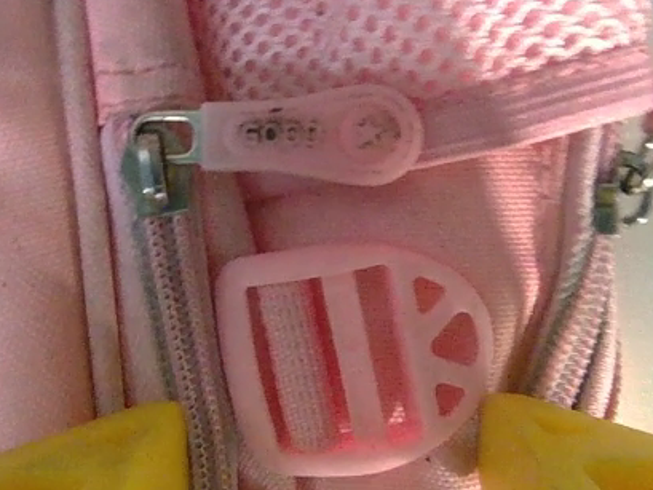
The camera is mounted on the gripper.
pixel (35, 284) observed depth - 9 centimetres
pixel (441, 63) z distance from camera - 8 centimetres
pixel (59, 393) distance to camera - 9 centimetres
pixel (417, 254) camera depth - 9 centimetres
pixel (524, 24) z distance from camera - 8 centimetres
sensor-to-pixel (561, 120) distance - 8 centimetres
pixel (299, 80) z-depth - 8 centimetres
